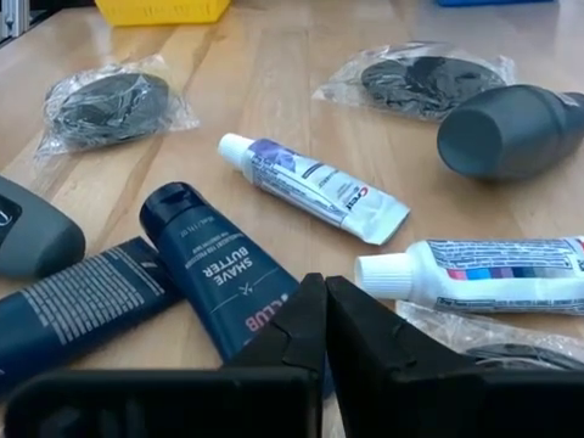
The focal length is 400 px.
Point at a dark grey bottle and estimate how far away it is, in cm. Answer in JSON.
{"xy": [517, 127], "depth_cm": 17.1}
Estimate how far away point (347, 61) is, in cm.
33.1
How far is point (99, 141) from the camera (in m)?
0.249
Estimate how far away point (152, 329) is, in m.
0.153
